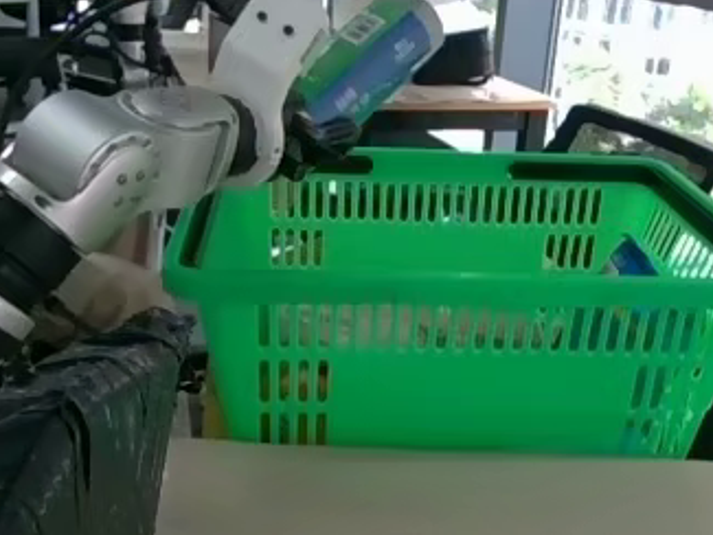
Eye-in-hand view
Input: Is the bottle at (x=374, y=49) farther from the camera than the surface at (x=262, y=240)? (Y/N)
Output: N
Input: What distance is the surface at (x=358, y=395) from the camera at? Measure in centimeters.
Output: 52.6 cm
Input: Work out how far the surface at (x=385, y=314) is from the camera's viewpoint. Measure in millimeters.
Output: 490 mm
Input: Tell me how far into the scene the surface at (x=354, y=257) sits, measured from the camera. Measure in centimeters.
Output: 74.8 cm
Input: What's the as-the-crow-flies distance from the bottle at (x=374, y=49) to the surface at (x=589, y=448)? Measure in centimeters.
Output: 28.8 cm
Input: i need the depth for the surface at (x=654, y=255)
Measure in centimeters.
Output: 66.8 cm
